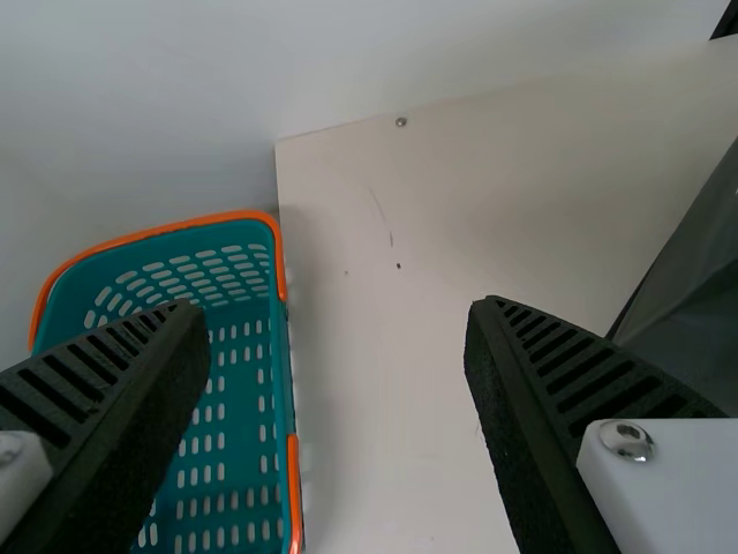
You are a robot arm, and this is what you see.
Question: Give a pixel on a teal basket, and its distance along the optical axis in centimeters.
Answer: (248, 346), 58.2 centimeters

Question: Work out how much farther the can at pixel (162, 85) lies from the camera than pixel (78, 434) does. Give it in centimeters.
Answer: This image doesn't seem to have a can in it.

